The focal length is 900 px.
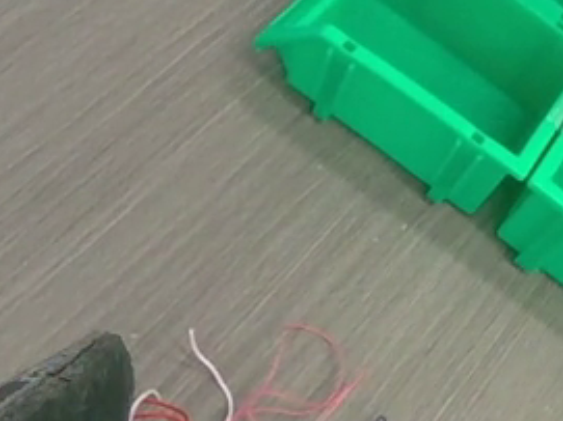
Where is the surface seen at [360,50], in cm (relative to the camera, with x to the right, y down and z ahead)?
(4.6, -9.1, 51.3)

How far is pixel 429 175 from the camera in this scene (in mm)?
561

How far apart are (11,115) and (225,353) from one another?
184mm

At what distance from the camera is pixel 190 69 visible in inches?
22.78

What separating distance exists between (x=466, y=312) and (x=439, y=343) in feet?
0.093

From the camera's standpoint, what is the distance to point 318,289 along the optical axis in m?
0.530

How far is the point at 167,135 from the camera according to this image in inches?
21.85

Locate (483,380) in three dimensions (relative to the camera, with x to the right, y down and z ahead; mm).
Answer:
(121, 102, 523)

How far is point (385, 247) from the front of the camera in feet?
1.806

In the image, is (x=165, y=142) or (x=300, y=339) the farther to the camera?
(x=165, y=142)

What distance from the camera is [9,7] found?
573 mm

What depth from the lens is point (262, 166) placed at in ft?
1.831

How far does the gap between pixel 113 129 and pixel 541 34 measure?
27.0 centimetres

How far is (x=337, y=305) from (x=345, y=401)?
0.057 m

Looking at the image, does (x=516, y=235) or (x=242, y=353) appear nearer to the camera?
(x=242, y=353)

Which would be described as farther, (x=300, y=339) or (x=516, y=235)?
(x=516, y=235)

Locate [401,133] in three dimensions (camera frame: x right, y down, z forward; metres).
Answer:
(0.075, -0.047, 0.545)

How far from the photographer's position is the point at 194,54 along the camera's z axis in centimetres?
58.4

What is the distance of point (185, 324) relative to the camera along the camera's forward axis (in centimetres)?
50.6

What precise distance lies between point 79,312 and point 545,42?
32.4 cm

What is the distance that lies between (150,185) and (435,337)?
189 millimetres
